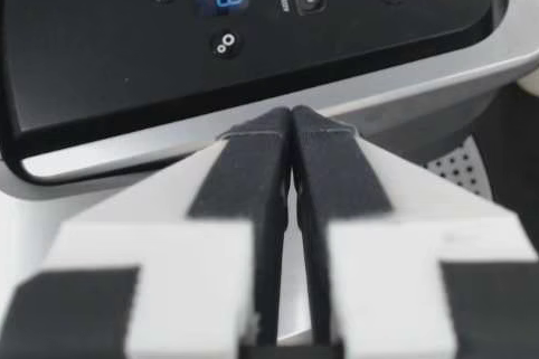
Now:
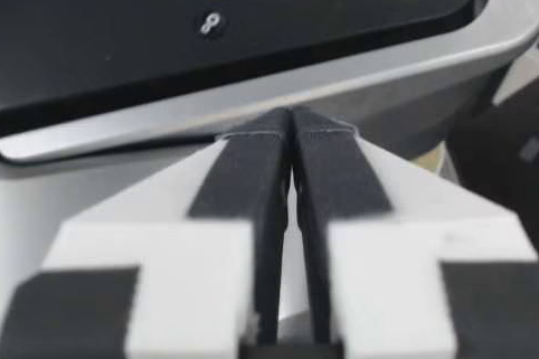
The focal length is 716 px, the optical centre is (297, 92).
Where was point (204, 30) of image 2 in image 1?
[220, 50]
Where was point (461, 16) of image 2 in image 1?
[478, 29]
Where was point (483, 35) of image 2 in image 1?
[501, 49]
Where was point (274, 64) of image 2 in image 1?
[290, 83]
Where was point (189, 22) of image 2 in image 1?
[205, 43]
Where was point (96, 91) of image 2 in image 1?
[116, 112]
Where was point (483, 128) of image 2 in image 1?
[509, 116]
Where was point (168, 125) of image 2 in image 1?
[186, 146]
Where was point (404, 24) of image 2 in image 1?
[419, 40]
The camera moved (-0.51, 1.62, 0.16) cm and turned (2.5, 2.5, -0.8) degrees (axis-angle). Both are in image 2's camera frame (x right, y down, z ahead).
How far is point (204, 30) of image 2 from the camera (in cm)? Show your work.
Match in image 1: (220, 50)
Lens distortion: small
Corrected for the turn = (220, 50) rotated by (-2.5, -2.5, 0.8) degrees = (189, 80)
Disparity in y = 80 - 30 = 50 px
Pixels from centre = 80 - 92 = -12 px
Depth = (focal length × move down - pixels from centre × move ahead) / disparity = (716 × 1.62 - (-12) × 0.16) / 50 = (1159.92 - (-1.92)) / 50 = 1161.84 / 50 = 23.2 cm
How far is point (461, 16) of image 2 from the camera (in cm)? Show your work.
Match in image 1: (478, 29)
Lens distortion: small
Corrected for the turn = (478, 29) rotated by (-2.5, -2.5, 0.8) degrees = (445, 63)
Disparity in y = 63 - 16 = 47 px
Pixels from centre = 63 - 92 = -29 px
Depth = (focal length × move down - pixels from centre × move ahead) / disparity = (716 × 1.62 - (-29) × 0.16) / 47 = (1159.92 - (-4.64)) / 47 = 1164.56 / 47 = 24.8 cm
